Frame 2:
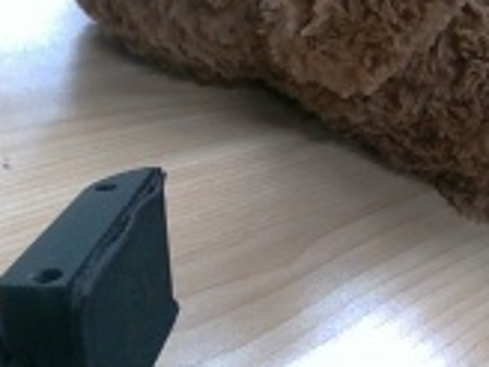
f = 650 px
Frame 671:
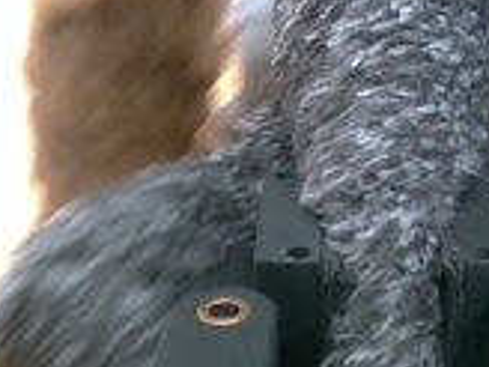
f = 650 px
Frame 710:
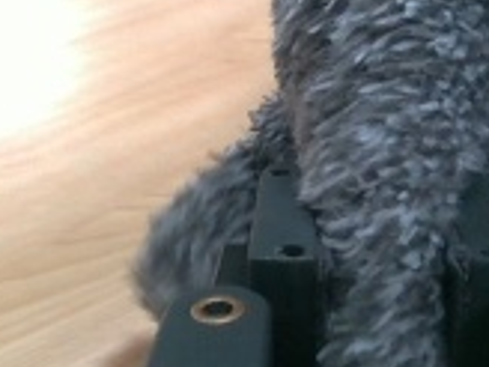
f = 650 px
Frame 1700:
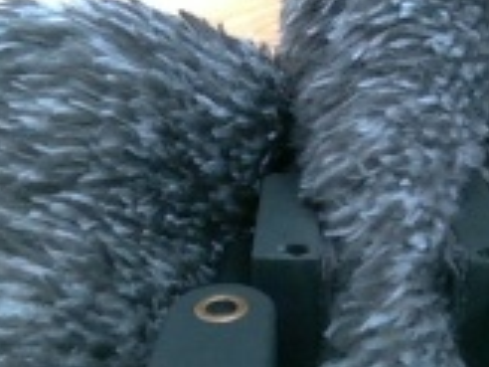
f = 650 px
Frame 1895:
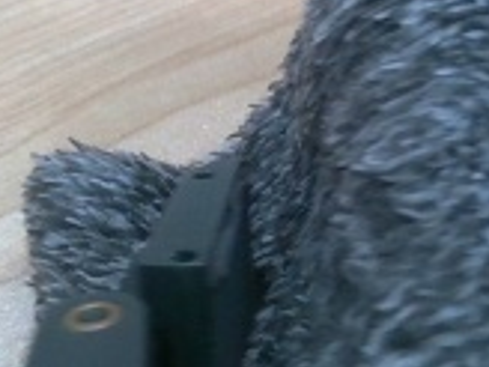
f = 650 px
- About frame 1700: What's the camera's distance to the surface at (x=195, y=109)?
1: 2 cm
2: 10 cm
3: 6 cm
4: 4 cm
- 2
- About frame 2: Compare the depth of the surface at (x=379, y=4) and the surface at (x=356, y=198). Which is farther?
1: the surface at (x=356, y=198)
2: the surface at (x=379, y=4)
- 1
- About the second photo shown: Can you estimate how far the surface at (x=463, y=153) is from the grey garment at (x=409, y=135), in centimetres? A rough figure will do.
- 1 cm
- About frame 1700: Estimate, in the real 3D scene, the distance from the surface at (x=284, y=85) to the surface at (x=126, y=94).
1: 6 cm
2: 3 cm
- 2
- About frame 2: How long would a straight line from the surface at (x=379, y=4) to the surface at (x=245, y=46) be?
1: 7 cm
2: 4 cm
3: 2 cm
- 1
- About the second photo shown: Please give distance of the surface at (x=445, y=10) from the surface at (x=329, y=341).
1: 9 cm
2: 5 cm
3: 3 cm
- 2
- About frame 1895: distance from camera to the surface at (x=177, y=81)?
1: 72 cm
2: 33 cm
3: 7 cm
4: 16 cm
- 4
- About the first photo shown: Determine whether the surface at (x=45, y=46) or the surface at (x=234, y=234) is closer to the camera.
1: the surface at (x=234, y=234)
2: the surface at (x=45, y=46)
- 1
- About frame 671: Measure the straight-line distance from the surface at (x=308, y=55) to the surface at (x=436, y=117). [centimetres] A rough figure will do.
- 2 cm
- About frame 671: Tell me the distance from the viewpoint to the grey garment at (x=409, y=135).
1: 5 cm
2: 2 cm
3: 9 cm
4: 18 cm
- 3
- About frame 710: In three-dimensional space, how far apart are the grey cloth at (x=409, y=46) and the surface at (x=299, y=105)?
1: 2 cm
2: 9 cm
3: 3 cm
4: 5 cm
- 1
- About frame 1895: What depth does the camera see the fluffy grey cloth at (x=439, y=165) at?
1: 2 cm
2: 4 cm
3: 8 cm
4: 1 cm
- 3
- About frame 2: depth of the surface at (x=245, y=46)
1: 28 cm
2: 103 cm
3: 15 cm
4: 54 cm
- 1
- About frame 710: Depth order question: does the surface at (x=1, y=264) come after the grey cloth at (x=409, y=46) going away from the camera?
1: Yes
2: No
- 1
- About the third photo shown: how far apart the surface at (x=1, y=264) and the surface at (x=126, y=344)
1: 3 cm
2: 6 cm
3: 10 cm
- 2
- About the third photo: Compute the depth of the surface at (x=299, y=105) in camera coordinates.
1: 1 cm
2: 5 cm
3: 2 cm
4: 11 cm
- 4
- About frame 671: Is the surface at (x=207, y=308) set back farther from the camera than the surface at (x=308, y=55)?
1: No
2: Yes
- 1
